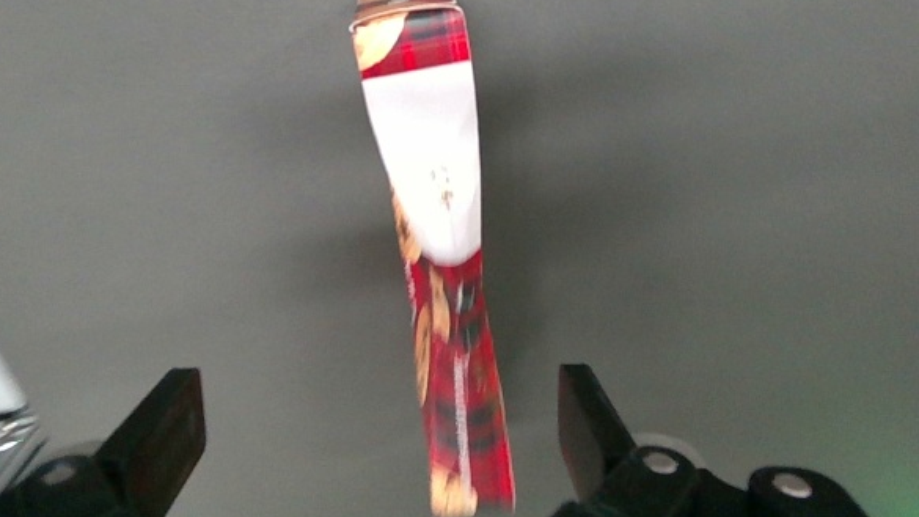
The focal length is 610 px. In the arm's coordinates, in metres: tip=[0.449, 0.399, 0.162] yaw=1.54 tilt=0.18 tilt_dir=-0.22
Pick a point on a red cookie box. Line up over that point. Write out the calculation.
Red cookie box: at (432, 260)
Going straight down, the gripper lands at: (396, 228)
Gap right in the image ≈ 0.014 m
Gap up in the image ≈ -0.012 m
Image right, in the arm's axes = (cos(yaw), sin(yaw)) = (cos(1.54), sin(1.54)) = (0.031, 1.000)
Image up, in the arm's axes = (-sin(yaw), cos(yaw)) = (-1.000, 0.031)
Move = gap right · image right + gap up · image up = 0.014 · (0.031, 1.000) + (-0.012) · (-1.000, 0.031) = (0.012, 0.014) m
New position = tip + move = (0.449, 0.399) + (0.012, 0.014) = (0.461, 0.413) m
Length of the move = √(0.012² + 0.014²) = 0.018 m
Lined up before moving (within 0.02 m)? 0.018 < 0.02, so yes
